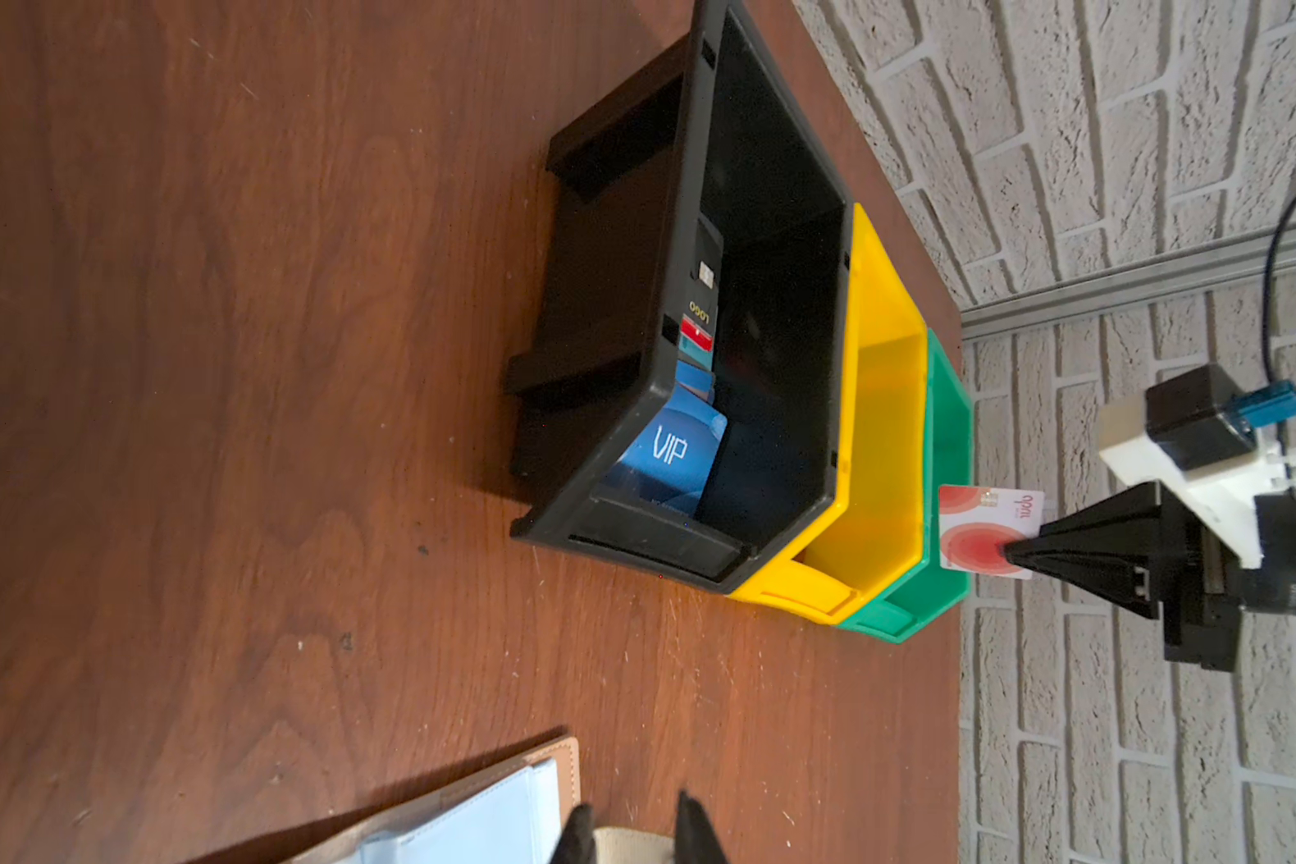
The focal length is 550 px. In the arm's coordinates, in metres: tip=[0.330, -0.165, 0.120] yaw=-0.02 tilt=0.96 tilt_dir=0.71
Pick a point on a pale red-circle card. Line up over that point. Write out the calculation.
Pale red-circle card: at (983, 522)
Going straight down, the gripper lands at: (365, 721)
Offset right in the picture ≈ 0.376 m
Offset up in the picture ≈ 0.078 m
Picture right, in the arm's axes = (cos(yaw), sin(yaw)) = (cos(-0.02), sin(-0.02)) = (1.000, -0.020)
Picture up, in the arm's axes = (-sin(yaw), cos(yaw)) = (0.020, 1.000)
Move = offset right · picture right + offset up · picture up = 0.376 · (1.000, -0.020) + 0.078 · (0.020, 1.000) = (0.378, 0.070) m
Target = tip + move = (0.330, -0.165) + (0.378, 0.070) = (0.708, -0.095) m
Distance to move = √(0.378² + 0.070²) = 0.384 m
Lined up already (within 0.02 m)? 0.384 ≥ 0.02, so no
